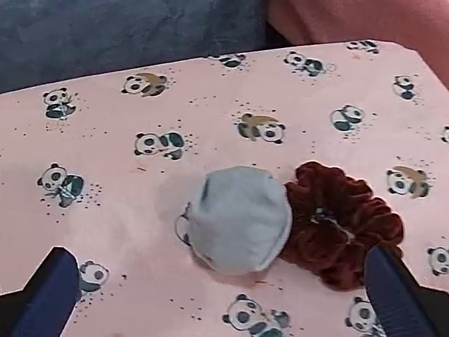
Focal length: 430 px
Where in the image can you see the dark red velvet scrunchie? 342,224
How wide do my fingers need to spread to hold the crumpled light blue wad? 53 millimetres, roughly.
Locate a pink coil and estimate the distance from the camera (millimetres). I can't tell, because I don't see any pink coil.
